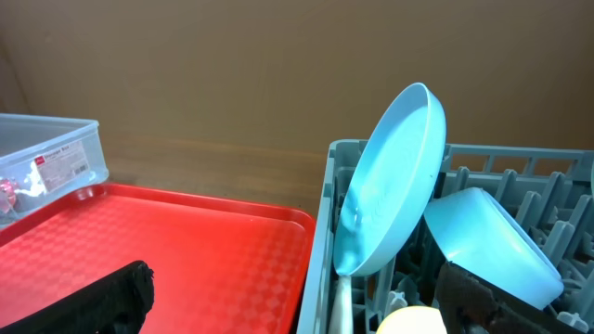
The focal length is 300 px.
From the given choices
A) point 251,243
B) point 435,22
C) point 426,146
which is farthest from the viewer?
point 435,22

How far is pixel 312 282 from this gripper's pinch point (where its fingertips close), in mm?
120

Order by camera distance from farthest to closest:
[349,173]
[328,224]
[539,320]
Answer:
[349,173] > [328,224] > [539,320]

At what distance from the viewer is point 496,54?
1.595 ft

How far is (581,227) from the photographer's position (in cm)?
32.3

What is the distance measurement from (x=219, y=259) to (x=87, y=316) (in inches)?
12.33

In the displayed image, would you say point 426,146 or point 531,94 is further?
point 531,94

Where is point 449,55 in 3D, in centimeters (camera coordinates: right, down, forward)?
(26.3, -18.7, 50.5)

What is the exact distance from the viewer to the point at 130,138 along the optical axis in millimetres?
758

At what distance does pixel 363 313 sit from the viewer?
0.914 feet

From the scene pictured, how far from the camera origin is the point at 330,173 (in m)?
0.344

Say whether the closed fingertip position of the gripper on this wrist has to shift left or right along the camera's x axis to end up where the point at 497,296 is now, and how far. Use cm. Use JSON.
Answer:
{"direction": "right", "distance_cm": 4.8}

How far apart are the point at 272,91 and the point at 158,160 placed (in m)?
0.282

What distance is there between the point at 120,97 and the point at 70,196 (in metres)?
0.358

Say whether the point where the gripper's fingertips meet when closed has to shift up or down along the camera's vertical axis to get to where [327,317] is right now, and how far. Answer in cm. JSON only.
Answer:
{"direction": "down", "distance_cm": 9.4}

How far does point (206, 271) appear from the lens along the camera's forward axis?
34.7cm

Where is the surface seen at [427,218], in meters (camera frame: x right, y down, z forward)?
(0.118, 0.046, 0.266)

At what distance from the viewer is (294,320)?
288 millimetres

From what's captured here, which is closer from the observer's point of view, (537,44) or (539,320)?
(539,320)

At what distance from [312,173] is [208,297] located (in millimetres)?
306

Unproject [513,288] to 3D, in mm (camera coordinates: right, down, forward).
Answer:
(157, 87, 213)

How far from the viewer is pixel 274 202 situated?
480 millimetres

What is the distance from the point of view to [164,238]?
0.401 meters

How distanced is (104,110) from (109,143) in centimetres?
10.9

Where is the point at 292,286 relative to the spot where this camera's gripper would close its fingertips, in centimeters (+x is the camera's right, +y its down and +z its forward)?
(-0.1, 9.6, 23.3)

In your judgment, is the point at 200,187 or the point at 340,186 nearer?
the point at 340,186

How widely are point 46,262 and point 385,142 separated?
42.6 centimetres
